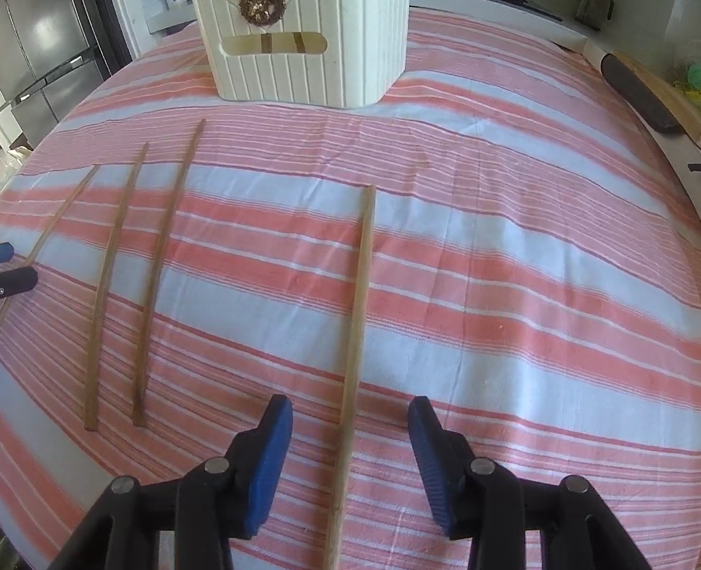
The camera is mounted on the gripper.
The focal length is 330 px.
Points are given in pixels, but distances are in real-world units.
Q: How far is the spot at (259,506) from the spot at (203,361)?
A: Approximately 8.6cm
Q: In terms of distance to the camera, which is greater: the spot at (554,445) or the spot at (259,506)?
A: The spot at (554,445)
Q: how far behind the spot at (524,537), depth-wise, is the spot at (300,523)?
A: Approximately 5.4cm
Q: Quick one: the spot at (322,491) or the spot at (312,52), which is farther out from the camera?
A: The spot at (312,52)
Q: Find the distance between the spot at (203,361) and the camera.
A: Approximately 13.3cm
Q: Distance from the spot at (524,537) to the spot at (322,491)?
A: Approximately 8.2cm
